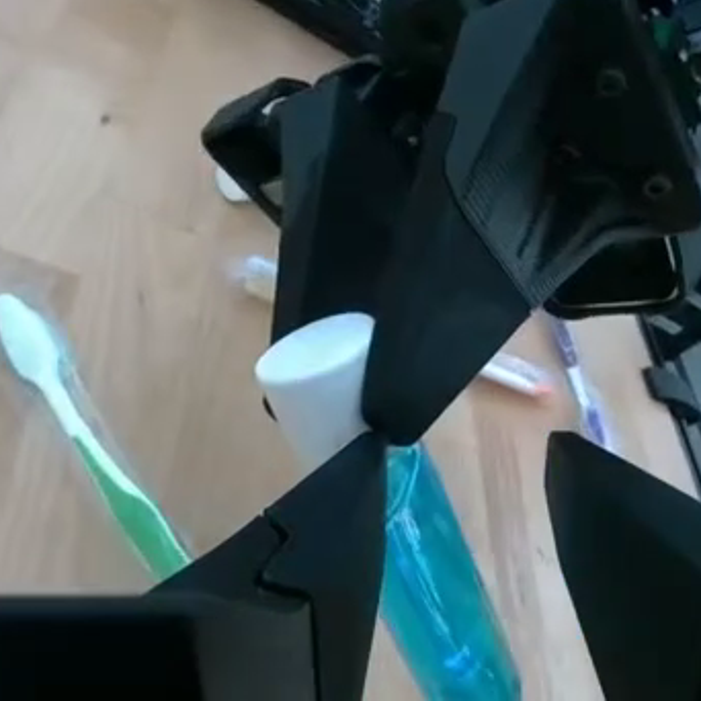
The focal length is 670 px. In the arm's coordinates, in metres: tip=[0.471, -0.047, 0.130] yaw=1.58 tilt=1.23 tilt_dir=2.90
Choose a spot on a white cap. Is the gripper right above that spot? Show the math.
White cap: at (310, 365)
Going straight down, the gripper lands at: (416, 491)
Offset right in the picture ≈ -0.027 m
Offset up in the picture ≈ 0.009 m
Picture right, in the arm's axes = (cos(yaw), sin(yaw)) = (cos(1.58), sin(1.58)) = (-0.009, 1.000)
Picture up, in the arm's axes = (-sin(yaw), cos(yaw)) = (-1.000, -0.009)
Move = offset right × picture right + offset up × picture up = -0.027 × (-0.009, 1.000) + 0.009 × (-1.000, -0.009) = (-0.009, -0.027) m
Goal = tip + move = (0.471, -0.047) + (-0.009, -0.027) = (0.462, -0.074) m
Length of the move = √((-0.009)² + (-0.027)²) = 0.028 m
Lined up (within 0.02 m)? 0.028 ≥ 0.02, so no
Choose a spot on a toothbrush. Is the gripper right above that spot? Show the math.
Toothbrush: at (33, 349)
Going straight down, the gripper lands at: (416, 491)
Offset right in the picture ≈ -0.072 m
Offset up in the picture ≈ 0.079 m
Picture right, in the arm's axes = (cos(yaw), sin(yaw)) = (cos(1.58), sin(1.58)) = (-0.009, 1.000)
Picture up, in the arm's axes = (-sin(yaw), cos(yaw)) = (-1.000, -0.009)
Move = offset right × picture right + offset up × picture up = -0.072 × (-0.009, 1.000) + 0.079 × (-1.000, -0.009) = (-0.078, -0.073) m
Goal = tip + move = (0.471, -0.047) + (-0.078, -0.073) = (0.393, -0.120) m
Length of the move = √((-0.078)² + (-0.073)²) = 0.107 m
Lined up (within 0.02 m)? 0.107 ≥ 0.02, so no
